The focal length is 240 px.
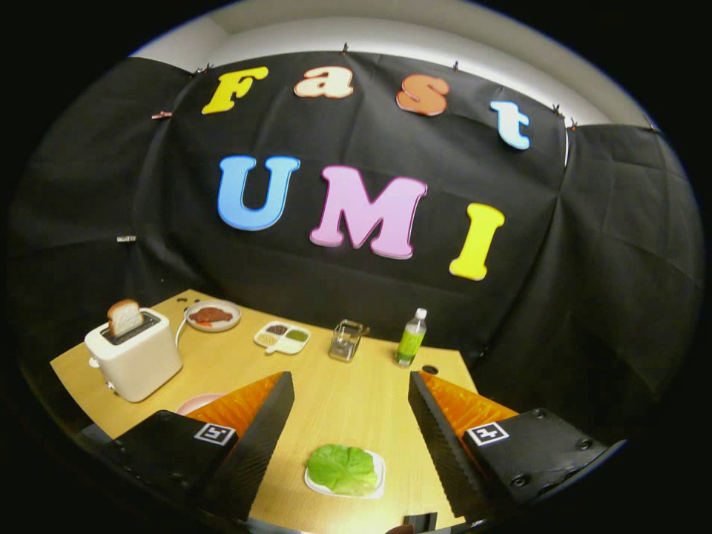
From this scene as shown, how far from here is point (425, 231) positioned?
78.2 cm

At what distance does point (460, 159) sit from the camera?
27.85 inches

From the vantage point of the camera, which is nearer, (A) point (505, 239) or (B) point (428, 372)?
(B) point (428, 372)

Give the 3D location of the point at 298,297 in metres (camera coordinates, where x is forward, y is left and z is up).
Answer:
(0.880, 0.214, -0.130)

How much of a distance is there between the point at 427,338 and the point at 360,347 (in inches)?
11.98

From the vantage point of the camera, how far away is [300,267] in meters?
0.849

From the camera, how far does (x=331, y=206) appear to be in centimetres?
77.9

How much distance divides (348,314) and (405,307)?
0.694 ft

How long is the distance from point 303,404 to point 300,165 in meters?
0.815

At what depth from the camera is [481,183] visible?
2.374ft

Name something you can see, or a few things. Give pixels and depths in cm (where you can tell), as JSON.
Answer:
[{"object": "white toaster", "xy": [134, 360]}, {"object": "green bottle", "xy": [411, 338], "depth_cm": 64.5}, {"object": "round plate", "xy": [213, 316], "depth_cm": 72.4}, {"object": "small white tray", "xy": [380, 475]}, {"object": "white divided dish", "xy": [282, 337], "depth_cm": 71.1}, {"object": "pink plate", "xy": [196, 403]}]

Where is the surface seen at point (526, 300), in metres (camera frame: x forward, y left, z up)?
(0.799, -0.691, -0.148)

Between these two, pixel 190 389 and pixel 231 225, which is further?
pixel 231 225

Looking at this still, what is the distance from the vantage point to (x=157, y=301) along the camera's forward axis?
0.925 metres

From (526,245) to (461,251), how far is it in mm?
292

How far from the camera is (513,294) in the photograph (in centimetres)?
82.6

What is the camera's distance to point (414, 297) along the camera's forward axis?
33.36 inches
